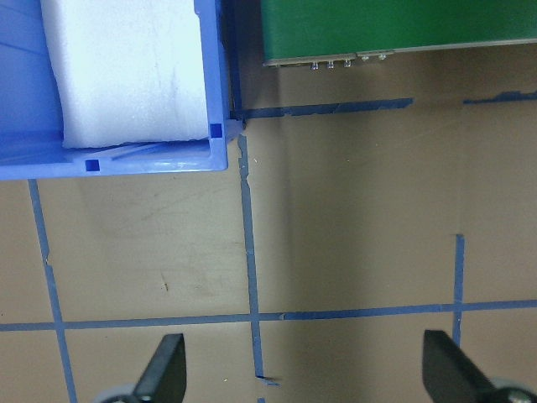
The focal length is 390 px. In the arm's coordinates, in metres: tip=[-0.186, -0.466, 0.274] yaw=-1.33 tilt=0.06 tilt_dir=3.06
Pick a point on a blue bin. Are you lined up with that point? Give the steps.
Blue bin: pixel (32, 153)
Where the gripper would land: (287, 212)
Gap right in the picture ≈ -0.234 m
Gap up in the picture ≈ 0.075 m
Picture right, in the arm's axes = (cos(yaw), sin(yaw)) = (cos(-1.33), sin(-1.33)) = (0.238, -0.971)
Picture up, in the arm's axes = (-sin(yaw), cos(yaw)) = (0.971, 0.238)
Move = gap right × picture right + gap up × picture up = -0.234 × (0.238, -0.971) + 0.075 × (0.971, 0.238) = (0.017, 0.245) m
Target = tip + move = (-0.186, -0.466) + (0.017, 0.245) = (-0.169, -0.221) m
Length of the move = √(0.017² + 0.245²) = 0.246 m
Lined up (within 0.02 m)? 0.246 ≥ 0.02, so no
